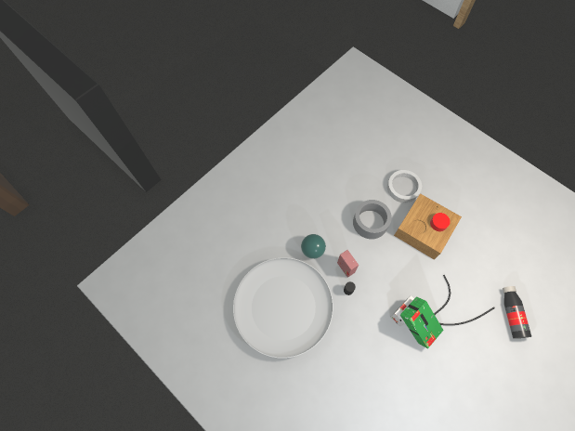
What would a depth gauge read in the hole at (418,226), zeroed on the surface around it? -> 0.4 centimeters
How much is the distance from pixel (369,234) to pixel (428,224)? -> 16.0 centimeters
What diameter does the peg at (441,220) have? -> 4.6 centimeters
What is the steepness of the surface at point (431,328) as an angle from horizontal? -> 42 degrees
